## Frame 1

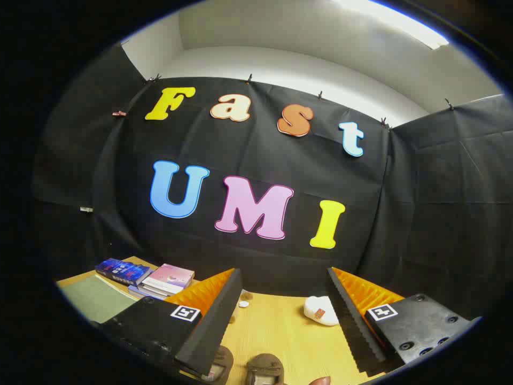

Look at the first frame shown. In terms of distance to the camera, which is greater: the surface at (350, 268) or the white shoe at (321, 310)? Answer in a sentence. That would be the surface at (350, 268).
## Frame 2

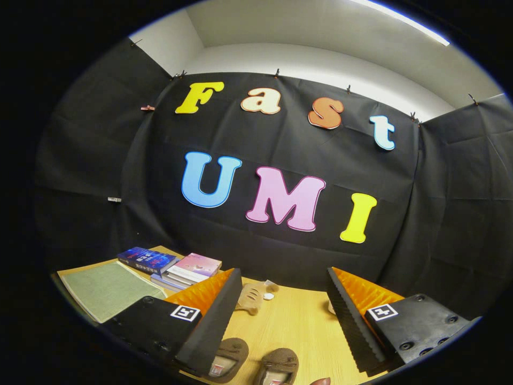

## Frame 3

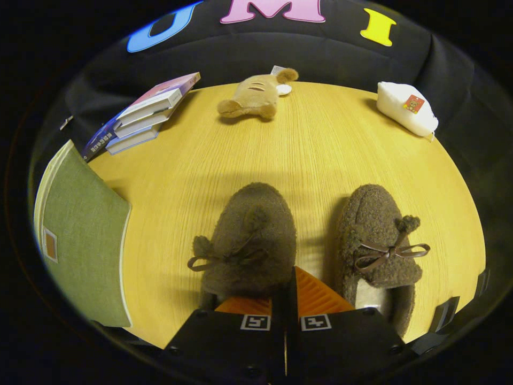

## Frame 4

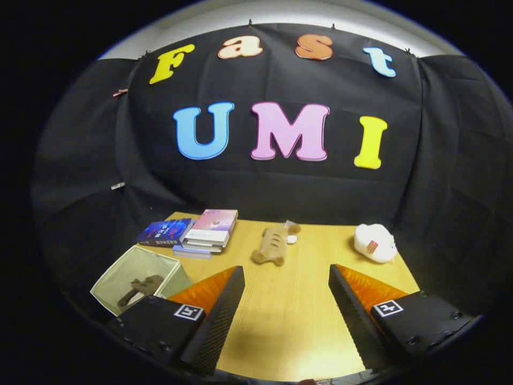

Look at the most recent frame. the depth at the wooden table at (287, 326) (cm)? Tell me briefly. Somewhere near 31.2 centimeters.
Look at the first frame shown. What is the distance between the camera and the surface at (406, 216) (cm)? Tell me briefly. Roughly 72.7 centimeters from the viewpoint.
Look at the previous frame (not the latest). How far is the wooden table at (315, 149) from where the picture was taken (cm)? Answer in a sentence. It's 27.4 centimeters away.
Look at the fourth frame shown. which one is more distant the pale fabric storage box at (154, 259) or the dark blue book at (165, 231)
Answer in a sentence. It's the dark blue book.
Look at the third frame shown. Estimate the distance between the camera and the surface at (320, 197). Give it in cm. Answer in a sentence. The depth is 22.2 centimeters.
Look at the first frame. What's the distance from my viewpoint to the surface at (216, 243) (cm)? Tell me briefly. Roughly 84.2 centimeters.
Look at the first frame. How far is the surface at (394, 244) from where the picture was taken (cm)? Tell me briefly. Around 74.2 centimeters.
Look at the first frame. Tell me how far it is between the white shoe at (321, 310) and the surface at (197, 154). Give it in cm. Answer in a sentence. They're about 97.3 centimeters apart.
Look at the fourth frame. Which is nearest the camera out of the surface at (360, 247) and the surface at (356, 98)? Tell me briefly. The surface at (360, 247).
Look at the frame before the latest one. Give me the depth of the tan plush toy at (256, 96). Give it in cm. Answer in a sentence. I'd estimate 30.6 centimeters.
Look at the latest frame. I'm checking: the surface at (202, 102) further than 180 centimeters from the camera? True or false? False
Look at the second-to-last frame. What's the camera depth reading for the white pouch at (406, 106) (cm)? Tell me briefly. Estimated at 22.9 centimeters.
